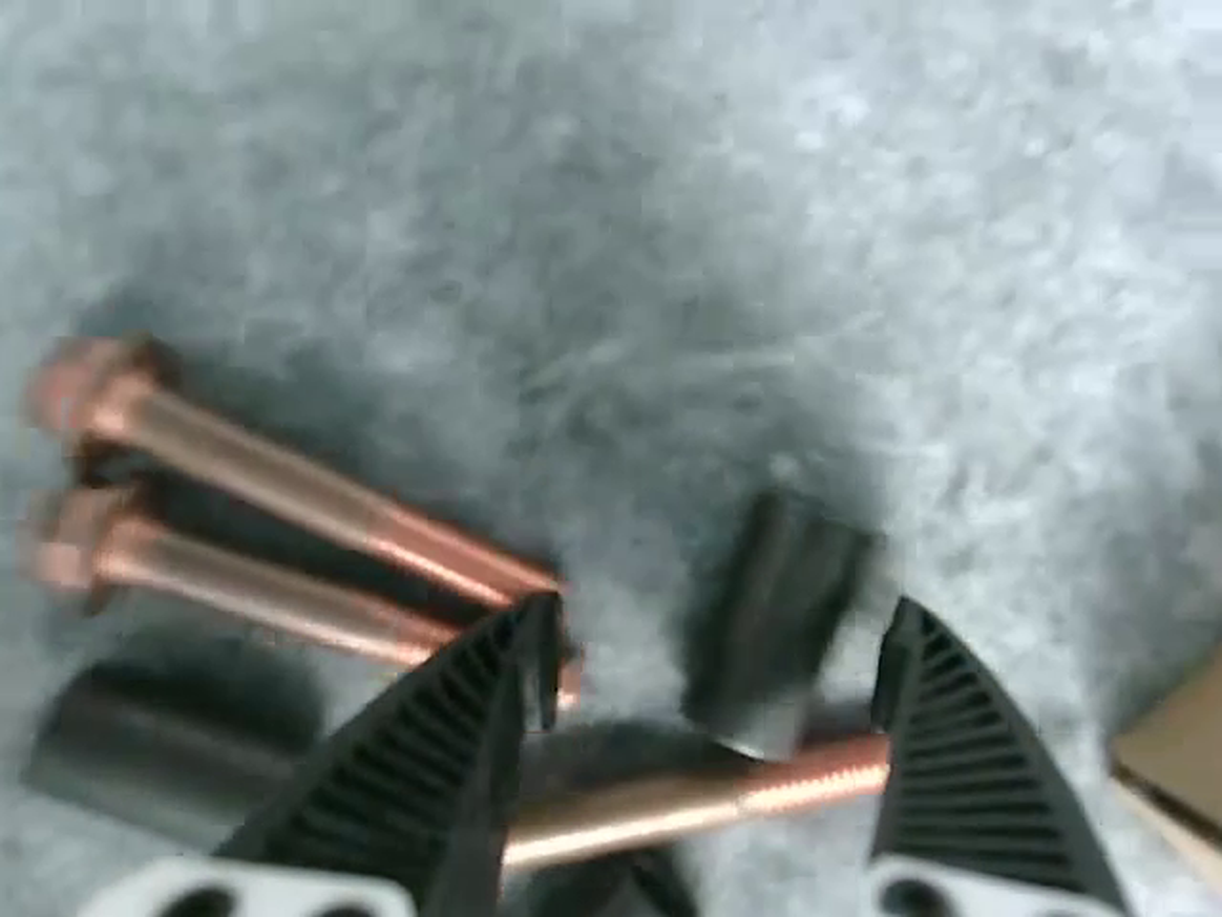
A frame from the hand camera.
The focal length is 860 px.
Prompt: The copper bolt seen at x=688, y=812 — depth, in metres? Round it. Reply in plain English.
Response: In this image, the depth of the copper bolt seen at x=688, y=812 is roughly 0.11 metres.

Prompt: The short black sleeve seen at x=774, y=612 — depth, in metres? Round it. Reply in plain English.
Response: In this image, the depth of the short black sleeve seen at x=774, y=612 is roughly 0.11 metres.

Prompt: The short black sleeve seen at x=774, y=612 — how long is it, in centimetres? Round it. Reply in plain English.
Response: Along its longest axis, the short black sleeve seen at x=774, y=612 measures 3 centimetres.

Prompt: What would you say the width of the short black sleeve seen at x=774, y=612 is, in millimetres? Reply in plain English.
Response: Edge to edge, the short black sleeve seen at x=774, y=612 spans 17 millimetres.

